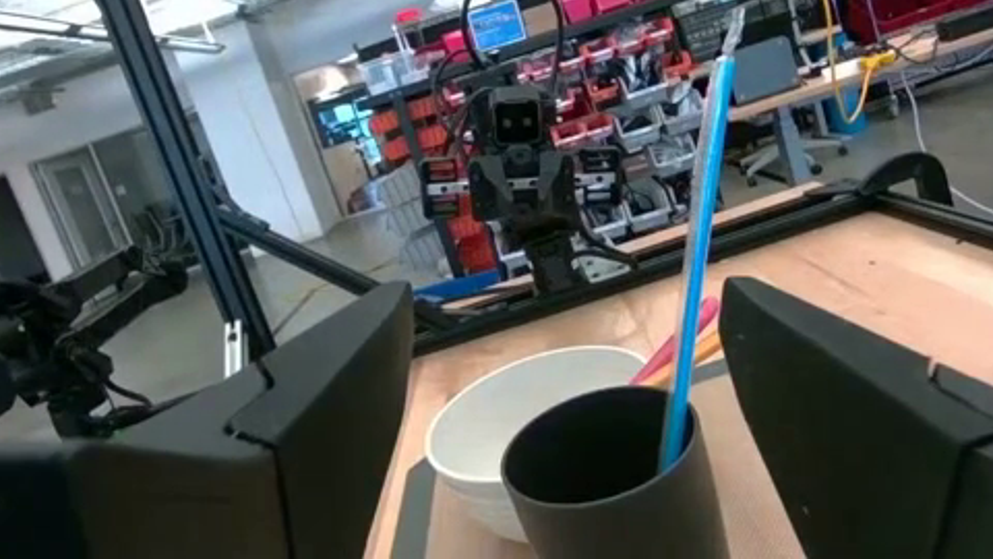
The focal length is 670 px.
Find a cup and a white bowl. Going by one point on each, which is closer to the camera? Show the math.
Cup: at (605, 508), depth ≈ 21.8 cm
White bowl: at (540, 381), depth ≈ 47.8 cm
Compare the depths: 21.8 < 47.8
Answer: cup
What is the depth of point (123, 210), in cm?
507.3
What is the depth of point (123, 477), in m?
0.04
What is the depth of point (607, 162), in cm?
62.9
